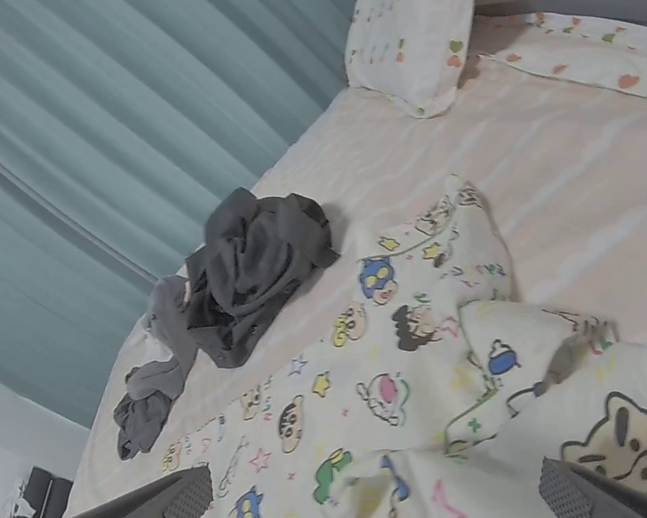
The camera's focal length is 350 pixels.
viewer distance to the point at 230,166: 154.1 cm
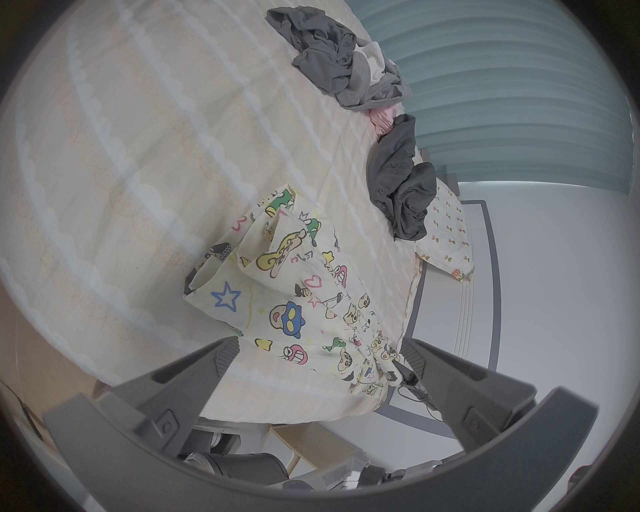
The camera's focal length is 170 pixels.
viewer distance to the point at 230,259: 13.5 cm
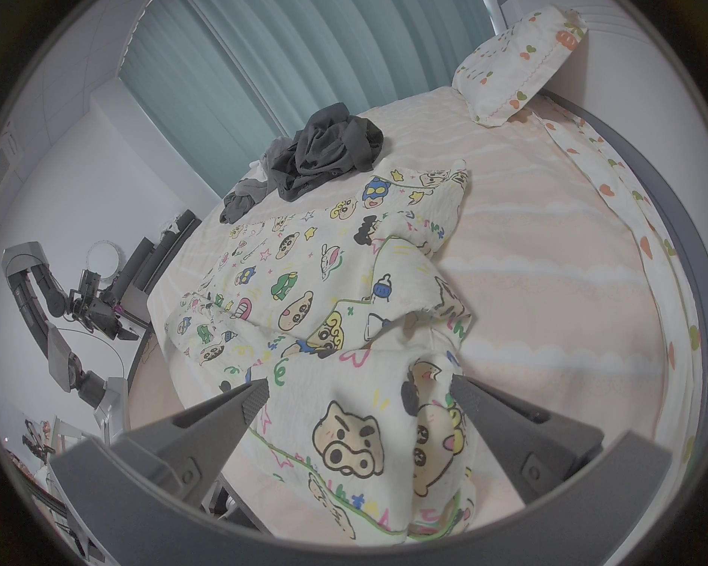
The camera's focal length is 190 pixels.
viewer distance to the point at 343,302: 17.6 cm
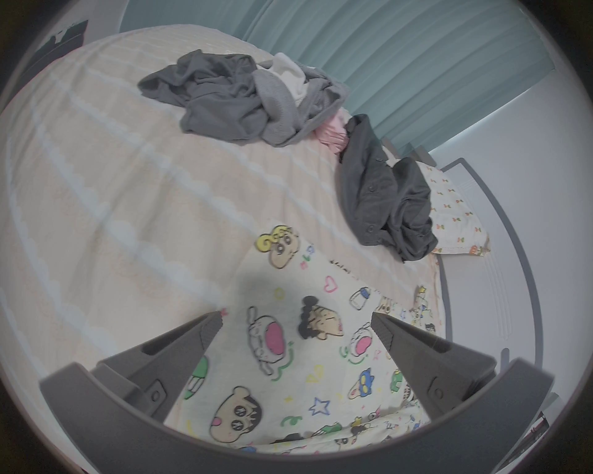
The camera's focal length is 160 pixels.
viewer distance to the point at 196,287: 11.2 cm
